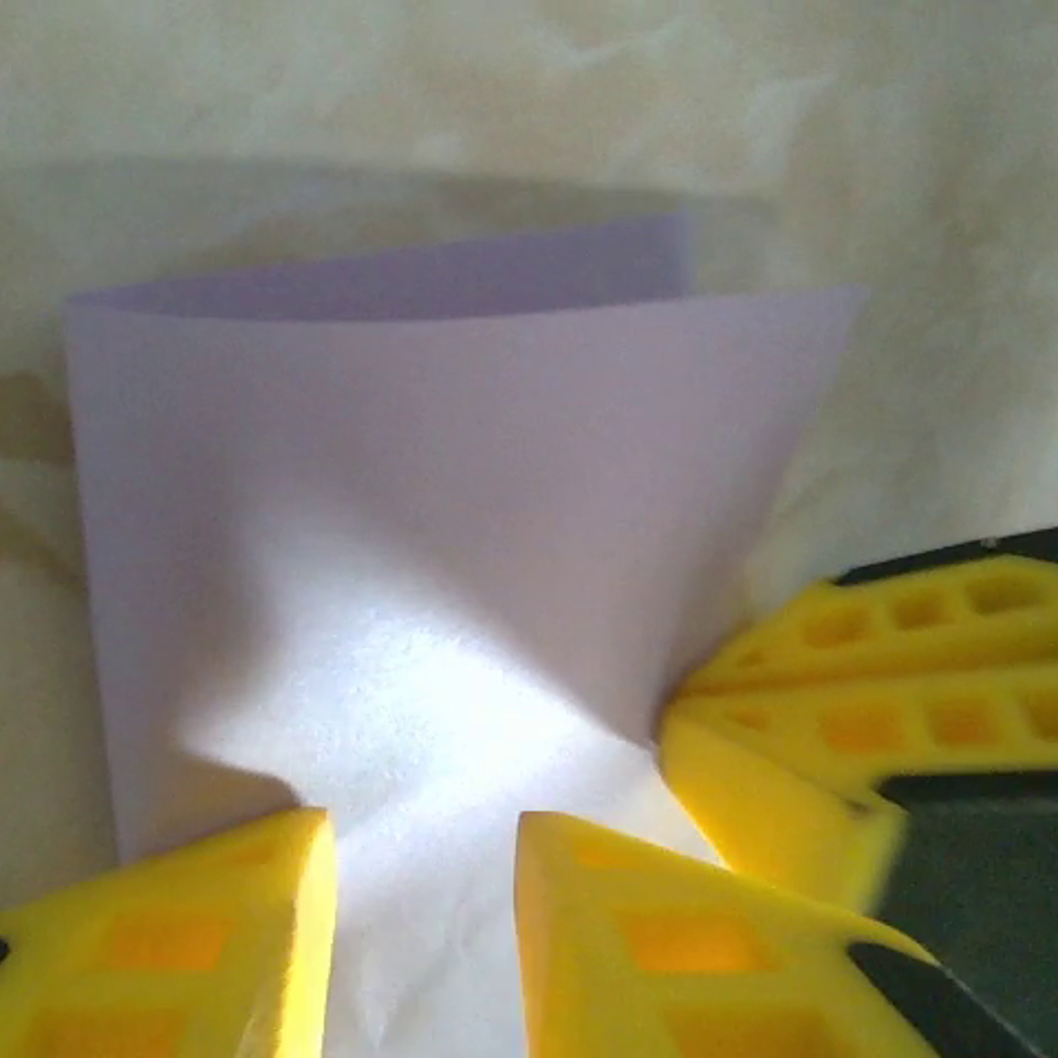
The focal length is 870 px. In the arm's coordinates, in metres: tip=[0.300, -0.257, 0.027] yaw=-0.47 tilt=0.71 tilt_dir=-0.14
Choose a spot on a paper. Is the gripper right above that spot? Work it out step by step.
Paper: pixel (424, 505)
Where the gripper would land: (361, 806)
Error right in the image ~ 0.007 m
Error up in the image ~ 0.036 m
Image right, in the arm's axes = (cos(yaw), sin(yaw)) = (cos(-0.47), sin(-0.47)) = (0.892, -0.453)
Image up, in the arm's axes = (-sin(yaw), cos(yaw)) = (0.453, 0.892)
Move = error right * image right + error up * image up = 0.007 * (0.892, -0.453) + 0.036 * (0.453, 0.892) = (0.023, 0.029) m
New position = tip + move = (0.300, -0.257) + (0.023, 0.029) = (0.323, -0.228) m
Distance to move = sqrt(0.023**2 + 0.029**2) = 0.037 m
Lined up (within 0.02 m)? 0.037 >= 0.02, so no
